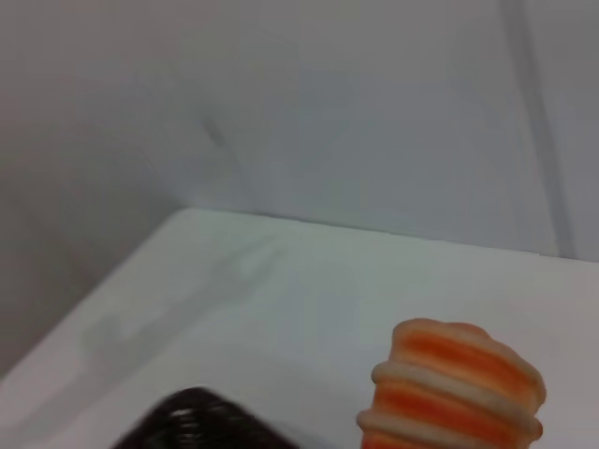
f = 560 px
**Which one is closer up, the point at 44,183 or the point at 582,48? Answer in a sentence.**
From the camera's viewpoint, the closer of the point at 44,183 and the point at 582,48 is the point at 582,48.

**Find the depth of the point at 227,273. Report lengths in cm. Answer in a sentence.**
In camera coordinates, the point at 227,273 has a depth of 69.3 cm.

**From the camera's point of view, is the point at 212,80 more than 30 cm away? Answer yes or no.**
yes

